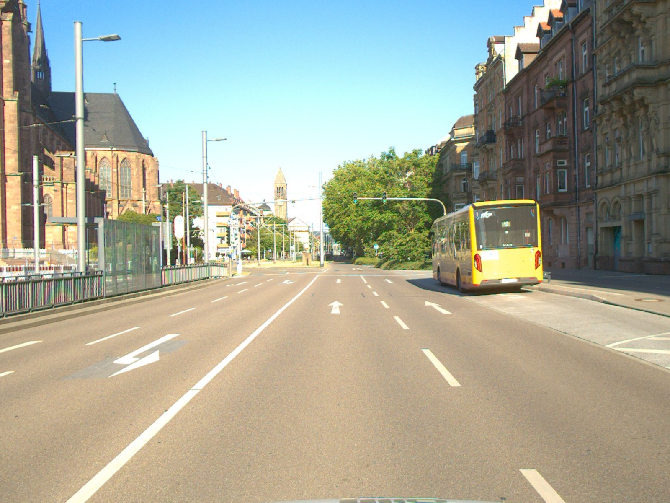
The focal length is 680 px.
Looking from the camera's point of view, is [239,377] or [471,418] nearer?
[471,418]

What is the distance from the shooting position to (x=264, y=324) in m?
14.9

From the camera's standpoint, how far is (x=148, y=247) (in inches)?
1146

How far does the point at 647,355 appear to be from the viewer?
9911mm

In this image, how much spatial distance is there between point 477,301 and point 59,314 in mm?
12751

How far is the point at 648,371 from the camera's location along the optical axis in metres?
8.62

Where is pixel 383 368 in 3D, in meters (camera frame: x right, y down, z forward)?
(0.65, 1.50, 9.15)

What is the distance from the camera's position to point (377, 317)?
1648 cm

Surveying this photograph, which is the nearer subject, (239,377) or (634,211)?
(239,377)

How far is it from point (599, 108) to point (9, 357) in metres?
38.0

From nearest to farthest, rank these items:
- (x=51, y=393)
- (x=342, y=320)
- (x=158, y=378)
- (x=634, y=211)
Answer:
(x=51, y=393), (x=158, y=378), (x=342, y=320), (x=634, y=211)

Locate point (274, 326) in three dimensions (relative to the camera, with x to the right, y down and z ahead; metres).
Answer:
(-1.29, 1.51, 14.40)

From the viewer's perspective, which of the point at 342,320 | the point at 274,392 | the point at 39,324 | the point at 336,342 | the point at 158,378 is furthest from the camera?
the point at 39,324

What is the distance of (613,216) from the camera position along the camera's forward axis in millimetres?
39390

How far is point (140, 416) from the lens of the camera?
21.5 feet

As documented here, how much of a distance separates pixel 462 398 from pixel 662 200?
97.2ft

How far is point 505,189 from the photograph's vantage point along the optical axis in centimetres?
5951

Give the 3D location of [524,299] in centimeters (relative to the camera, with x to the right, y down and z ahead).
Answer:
(596, 144, 2117)

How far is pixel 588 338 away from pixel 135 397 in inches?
320

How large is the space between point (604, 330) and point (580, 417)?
6.99 meters

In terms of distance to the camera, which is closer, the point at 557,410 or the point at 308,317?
the point at 557,410

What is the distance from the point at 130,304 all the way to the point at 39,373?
15.5m

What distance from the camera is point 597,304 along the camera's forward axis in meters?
18.1
